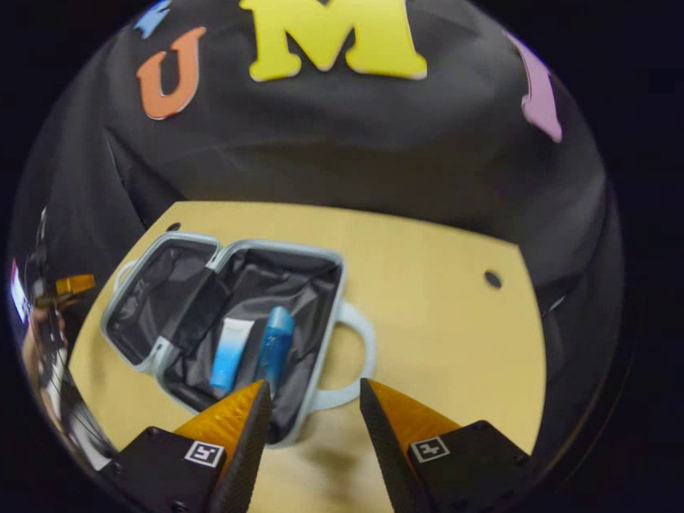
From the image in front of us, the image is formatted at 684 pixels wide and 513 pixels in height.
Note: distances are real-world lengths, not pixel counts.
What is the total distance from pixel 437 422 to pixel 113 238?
0.982 m

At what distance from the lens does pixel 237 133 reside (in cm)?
54.3

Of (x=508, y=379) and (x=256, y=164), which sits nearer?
(x=508, y=379)

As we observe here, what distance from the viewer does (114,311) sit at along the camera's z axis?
349mm

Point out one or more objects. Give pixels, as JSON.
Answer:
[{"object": "white-and-blue tube", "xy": [228, 352]}, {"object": "open suitcase", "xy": [237, 310]}, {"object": "blue bottle", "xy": [274, 344]}]

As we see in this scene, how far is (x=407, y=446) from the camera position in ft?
0.241

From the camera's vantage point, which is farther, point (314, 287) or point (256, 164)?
point (256, 164)

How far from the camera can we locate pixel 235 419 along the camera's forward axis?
88 millimetres

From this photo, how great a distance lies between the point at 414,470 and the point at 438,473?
1.0 cm

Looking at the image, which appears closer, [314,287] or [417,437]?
[417,437]

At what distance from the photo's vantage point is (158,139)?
476mm

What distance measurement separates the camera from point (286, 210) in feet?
1.992

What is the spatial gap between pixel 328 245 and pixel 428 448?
463 mm

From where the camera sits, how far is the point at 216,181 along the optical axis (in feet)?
2.060

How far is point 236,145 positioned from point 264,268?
1.252ft

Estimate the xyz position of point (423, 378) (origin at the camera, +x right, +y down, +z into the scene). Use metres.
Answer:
(0.123, 0.190, 0.327)

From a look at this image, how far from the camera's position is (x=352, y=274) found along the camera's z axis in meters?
0.467

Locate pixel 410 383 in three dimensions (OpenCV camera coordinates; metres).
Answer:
(0.101, 0.195, 0.322)
